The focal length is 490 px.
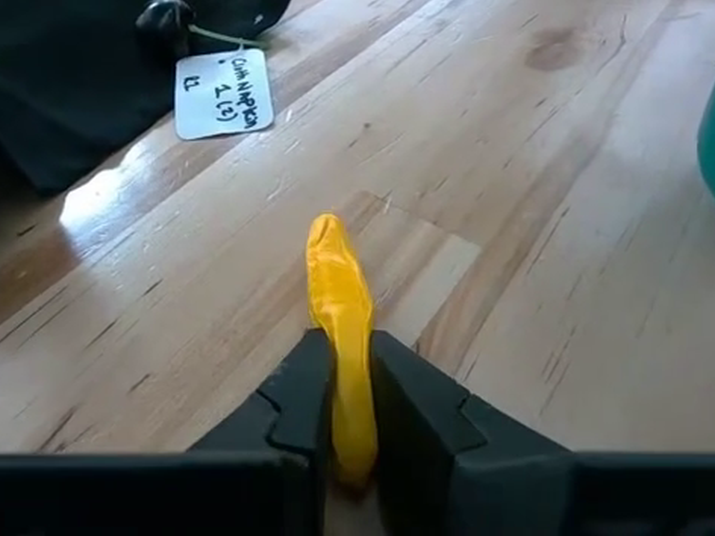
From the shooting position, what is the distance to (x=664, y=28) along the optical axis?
0.703 ft

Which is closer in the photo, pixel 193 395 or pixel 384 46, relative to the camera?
pixel 193 395

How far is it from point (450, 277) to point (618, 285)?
42 mm

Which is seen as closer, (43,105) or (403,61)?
(43,105)

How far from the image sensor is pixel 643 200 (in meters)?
0.150

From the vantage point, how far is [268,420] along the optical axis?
0.065 metres

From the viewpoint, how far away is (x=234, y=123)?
17.1cm

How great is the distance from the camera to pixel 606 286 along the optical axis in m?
0.130

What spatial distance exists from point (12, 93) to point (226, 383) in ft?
0.472

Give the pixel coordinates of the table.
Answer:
(111,199)

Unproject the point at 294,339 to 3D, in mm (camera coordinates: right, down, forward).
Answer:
(-15, 17, 118)

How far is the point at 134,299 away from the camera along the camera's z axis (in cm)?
12.5

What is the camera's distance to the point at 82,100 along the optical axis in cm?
17.2

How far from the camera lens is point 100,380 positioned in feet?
0.362

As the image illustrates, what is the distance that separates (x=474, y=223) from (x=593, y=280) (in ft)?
0.110

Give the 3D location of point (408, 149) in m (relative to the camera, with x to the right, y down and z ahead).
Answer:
(0.016, -0.039, 0.165)

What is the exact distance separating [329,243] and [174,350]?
0.046 metres

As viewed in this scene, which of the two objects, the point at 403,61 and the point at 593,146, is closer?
the point at 593,146
